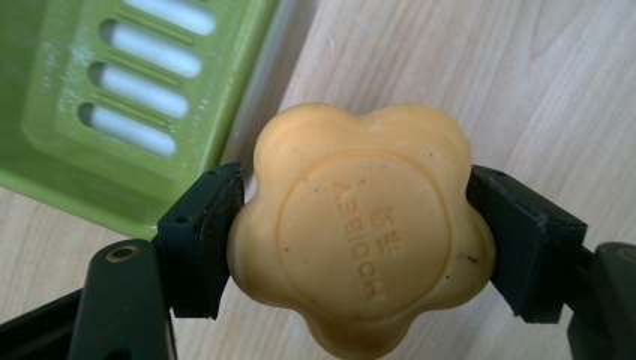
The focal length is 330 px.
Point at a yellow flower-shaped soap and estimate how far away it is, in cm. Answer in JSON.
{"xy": [360, 246], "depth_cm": 6.4}
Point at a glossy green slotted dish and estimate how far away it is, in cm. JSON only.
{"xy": [113, 183], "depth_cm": 12.9}
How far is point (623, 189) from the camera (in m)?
0.142
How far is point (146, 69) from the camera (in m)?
0.132
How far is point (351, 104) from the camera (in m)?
0.140
